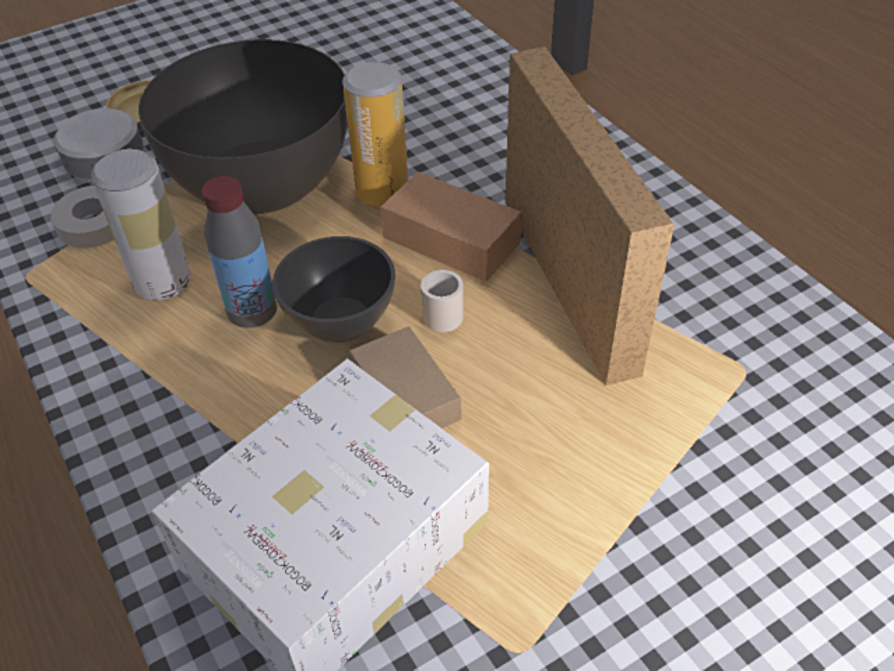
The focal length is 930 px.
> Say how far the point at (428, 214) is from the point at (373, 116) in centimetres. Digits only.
10.0
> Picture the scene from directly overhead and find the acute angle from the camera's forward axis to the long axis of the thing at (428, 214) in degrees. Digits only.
56
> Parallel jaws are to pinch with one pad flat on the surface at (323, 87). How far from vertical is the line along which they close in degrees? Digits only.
77
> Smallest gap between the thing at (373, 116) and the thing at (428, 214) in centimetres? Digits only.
1.3
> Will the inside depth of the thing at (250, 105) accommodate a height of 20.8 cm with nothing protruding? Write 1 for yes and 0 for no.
0
